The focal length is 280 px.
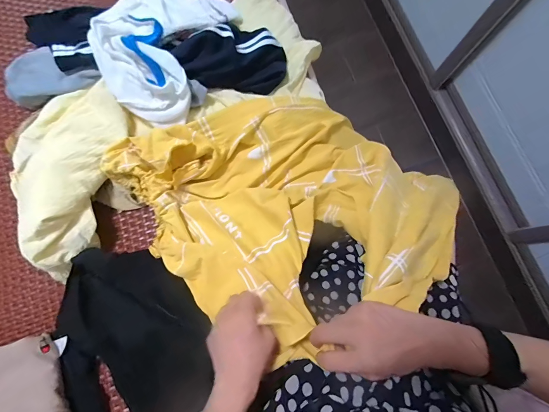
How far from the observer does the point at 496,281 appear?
3.316 feet

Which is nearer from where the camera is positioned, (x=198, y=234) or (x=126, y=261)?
(x=198, y=234)

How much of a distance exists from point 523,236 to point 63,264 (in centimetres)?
122.0

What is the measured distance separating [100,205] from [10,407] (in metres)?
0.343

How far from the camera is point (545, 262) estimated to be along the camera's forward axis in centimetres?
85.6

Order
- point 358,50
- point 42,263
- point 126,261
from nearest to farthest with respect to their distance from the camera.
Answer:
point 42,263 < point 126,261 < point 358,50

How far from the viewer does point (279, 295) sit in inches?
15.70

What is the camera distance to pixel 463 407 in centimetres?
29.7

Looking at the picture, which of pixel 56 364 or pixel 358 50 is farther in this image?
pixel 358 50

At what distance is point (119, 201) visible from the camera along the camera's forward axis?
21.98 inches

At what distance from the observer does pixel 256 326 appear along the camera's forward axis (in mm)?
370

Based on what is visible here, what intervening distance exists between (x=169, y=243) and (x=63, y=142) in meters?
0.264

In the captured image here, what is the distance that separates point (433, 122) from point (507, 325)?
2.638ft

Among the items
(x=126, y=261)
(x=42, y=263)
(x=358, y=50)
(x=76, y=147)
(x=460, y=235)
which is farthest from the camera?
(x=358, y=50)

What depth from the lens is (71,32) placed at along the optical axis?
58.3cm

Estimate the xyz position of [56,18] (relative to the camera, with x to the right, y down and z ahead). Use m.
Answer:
(-0.462, -0.397, 0.589)

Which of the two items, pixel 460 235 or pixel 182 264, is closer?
pixel 182 264

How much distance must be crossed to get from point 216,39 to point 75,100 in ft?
0.970

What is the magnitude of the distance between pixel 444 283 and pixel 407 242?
88mm

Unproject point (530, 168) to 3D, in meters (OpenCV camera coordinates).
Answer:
(0.798, -0.117, 0.864)

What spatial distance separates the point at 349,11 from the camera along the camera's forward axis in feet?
4.645

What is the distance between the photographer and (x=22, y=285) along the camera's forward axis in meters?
0.534

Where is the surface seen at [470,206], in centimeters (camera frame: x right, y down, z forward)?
(73.9, 0.1, 104.8)
